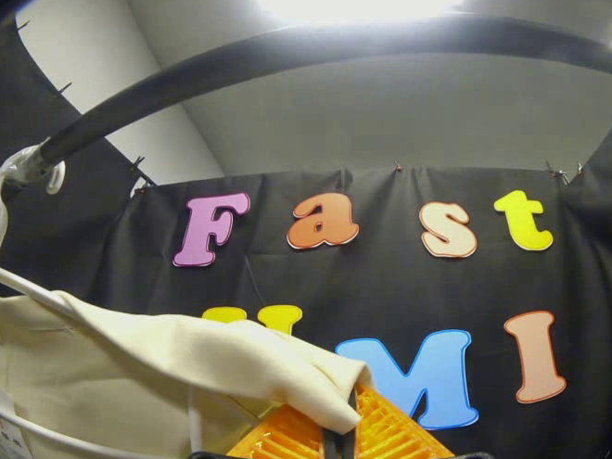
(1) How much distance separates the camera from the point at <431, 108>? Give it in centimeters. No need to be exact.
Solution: 182
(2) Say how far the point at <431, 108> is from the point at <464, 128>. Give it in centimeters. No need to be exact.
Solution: 31
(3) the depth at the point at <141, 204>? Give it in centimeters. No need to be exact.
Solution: 115
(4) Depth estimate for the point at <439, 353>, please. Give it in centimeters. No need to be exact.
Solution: 58
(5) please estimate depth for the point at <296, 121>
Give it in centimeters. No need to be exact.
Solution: 213
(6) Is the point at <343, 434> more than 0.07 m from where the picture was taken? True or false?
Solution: True.
